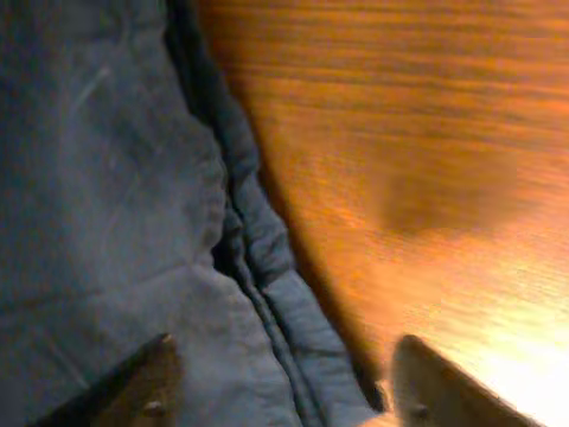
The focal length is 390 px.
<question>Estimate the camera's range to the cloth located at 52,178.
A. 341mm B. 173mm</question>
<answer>B</answer>
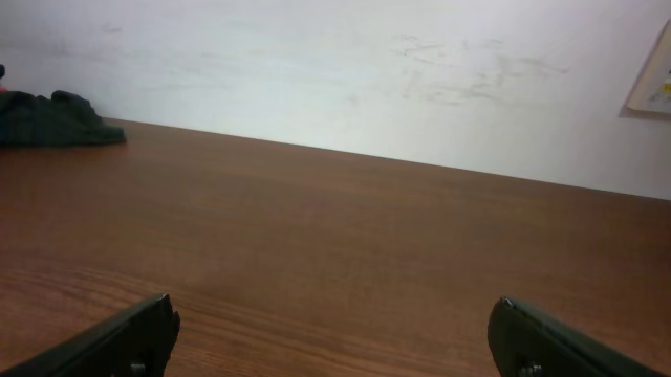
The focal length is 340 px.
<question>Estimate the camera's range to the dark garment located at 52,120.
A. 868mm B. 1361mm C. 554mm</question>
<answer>C</answer>
